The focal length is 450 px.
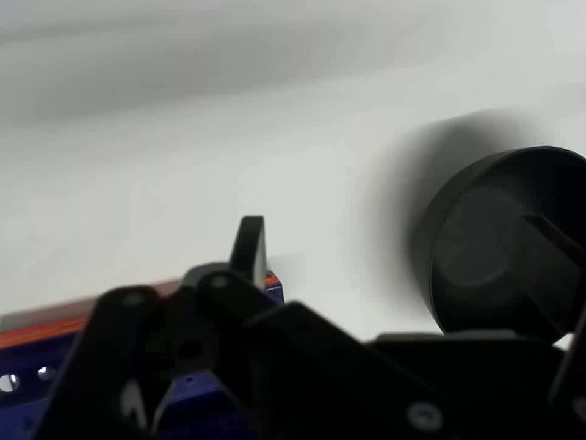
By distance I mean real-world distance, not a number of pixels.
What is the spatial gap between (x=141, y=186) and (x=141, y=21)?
4.12 inches

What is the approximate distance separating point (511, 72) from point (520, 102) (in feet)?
0.089

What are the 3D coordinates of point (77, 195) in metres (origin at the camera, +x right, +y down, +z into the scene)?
(-0.138, -0.016, 0.298)

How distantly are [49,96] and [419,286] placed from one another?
29.4 cm

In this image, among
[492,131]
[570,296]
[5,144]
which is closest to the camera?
[570,296]

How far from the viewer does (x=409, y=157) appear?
0.352 m

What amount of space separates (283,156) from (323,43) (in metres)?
0.085

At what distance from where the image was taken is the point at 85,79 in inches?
11.38

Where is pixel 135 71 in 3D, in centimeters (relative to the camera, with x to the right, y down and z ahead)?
(-10.1, -9.5, 29.5)

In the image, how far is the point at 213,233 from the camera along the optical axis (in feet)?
1.054

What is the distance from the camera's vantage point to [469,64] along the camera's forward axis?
348 millimetres

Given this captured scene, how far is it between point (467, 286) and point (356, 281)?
0.313 ft

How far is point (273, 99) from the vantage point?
0.318 metres

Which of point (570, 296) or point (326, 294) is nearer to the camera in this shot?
point (570, 296)

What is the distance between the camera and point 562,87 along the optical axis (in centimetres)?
37.0

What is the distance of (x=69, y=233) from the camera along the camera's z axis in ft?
0.985

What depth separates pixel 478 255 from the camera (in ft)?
1.206

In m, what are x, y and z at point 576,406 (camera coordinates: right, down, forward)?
(0.043, 0.028, 0.066)

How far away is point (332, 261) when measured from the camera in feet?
1.154

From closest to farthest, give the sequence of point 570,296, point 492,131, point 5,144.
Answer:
point 570,296 → point 5,144 → point 492,131

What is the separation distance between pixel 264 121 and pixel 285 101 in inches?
0.86

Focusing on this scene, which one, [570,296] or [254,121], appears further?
[254,121]
